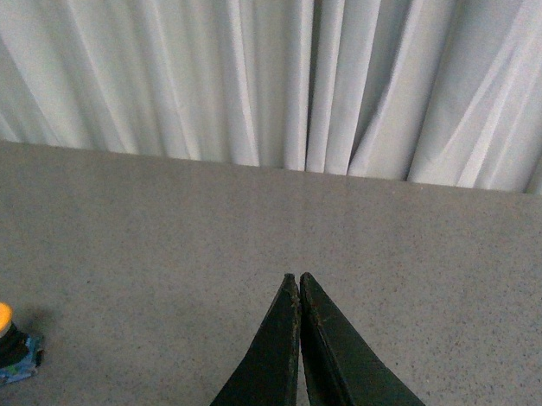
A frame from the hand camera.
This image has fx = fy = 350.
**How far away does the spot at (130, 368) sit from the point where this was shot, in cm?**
31.7

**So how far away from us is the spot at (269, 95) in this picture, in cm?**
58.1

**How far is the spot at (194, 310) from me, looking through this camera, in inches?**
14.7

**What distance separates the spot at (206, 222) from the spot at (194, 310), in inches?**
6.3

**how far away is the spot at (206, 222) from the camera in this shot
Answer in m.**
0.504

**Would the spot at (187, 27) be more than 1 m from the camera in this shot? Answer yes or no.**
no

